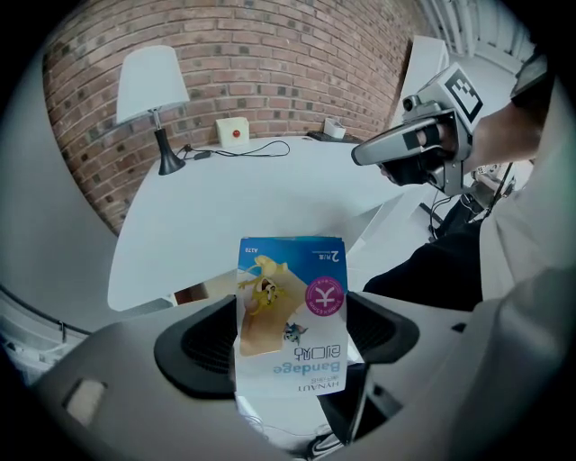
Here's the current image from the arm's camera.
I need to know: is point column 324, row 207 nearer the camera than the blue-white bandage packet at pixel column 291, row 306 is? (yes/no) No.
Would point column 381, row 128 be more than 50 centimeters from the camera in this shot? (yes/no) Yes.
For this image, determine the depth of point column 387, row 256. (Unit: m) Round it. Approximately 1.12 meters.
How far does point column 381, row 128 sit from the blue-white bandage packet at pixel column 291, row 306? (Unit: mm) Approximately 1621 millimeters.
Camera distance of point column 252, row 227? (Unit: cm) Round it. Approximately 22 centimeters.
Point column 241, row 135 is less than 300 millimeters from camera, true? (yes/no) No.
